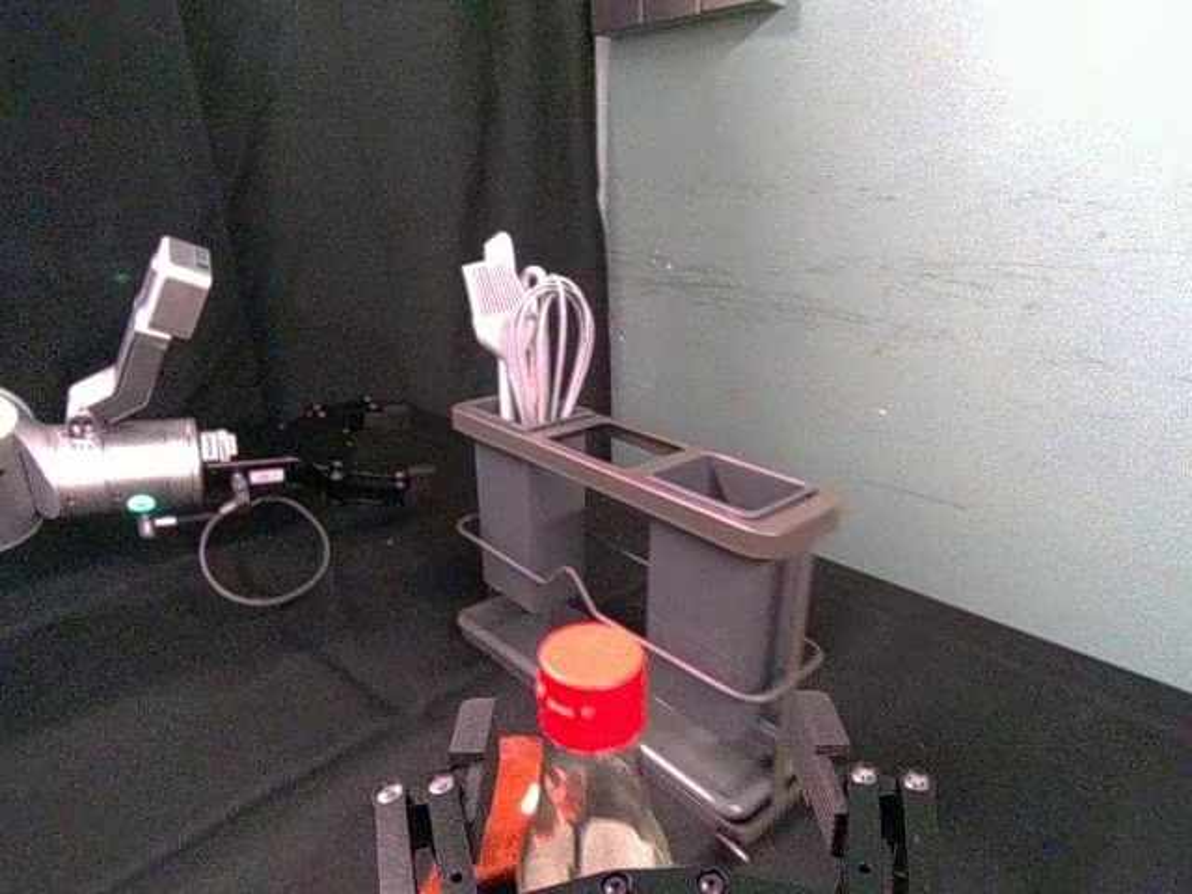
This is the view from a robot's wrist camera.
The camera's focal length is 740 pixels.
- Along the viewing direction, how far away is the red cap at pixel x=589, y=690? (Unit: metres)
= 0.186
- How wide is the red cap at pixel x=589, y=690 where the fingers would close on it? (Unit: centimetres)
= 2.9
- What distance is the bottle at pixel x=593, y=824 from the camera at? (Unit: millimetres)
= 200
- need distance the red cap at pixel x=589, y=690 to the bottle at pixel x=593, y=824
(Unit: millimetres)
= 44
